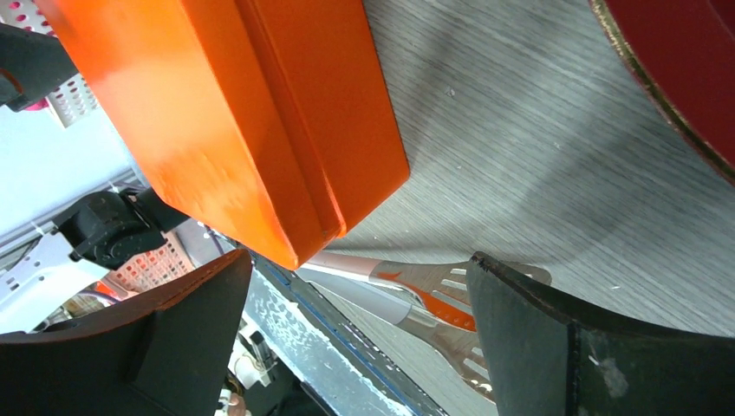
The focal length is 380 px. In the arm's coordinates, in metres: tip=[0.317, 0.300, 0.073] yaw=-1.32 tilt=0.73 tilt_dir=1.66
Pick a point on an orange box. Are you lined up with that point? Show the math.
Orange box: pixel (236, 82)
Spot straight below the gripper: (442, 182)
Error right in the image ≈ -0.046 m
Error up in the image ≈ 0.061 m
Image right, in the arm's axes = (cos(yaw), sin(yaw)) = (cos(-1.32), sin(-1.32)) = (0.248, -0.969)
Image up, in the arm's axes = (-sin(yaw), cos(yaw)) = (0.969, 0.248)
Move = error right × image right + error up × image up = -0.046 × (0.248, -0.969) + 0.061 × (0.969, 0.248) = (0.048, 0.060) m
New position = tip + move = (0.317, 0.300) + (0.048, 0.060) = (0.365, 0.360) m
Length of the move = √(0.048² + 0.060²) = 0.077 m
Lined up (within 0.02 m)? 0.077 ≥ 0.02, so no
